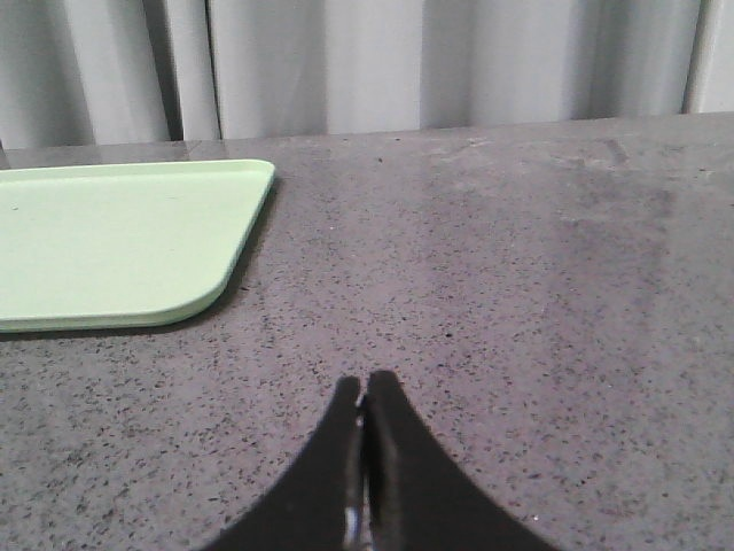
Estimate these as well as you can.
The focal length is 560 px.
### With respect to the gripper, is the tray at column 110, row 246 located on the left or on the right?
left

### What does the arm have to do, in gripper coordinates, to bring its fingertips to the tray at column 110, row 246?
17.8 cm left / 5.5 cm down / 26.8 cm forward

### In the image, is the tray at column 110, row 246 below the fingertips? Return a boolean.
false

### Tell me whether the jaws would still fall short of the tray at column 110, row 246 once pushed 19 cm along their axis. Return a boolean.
true

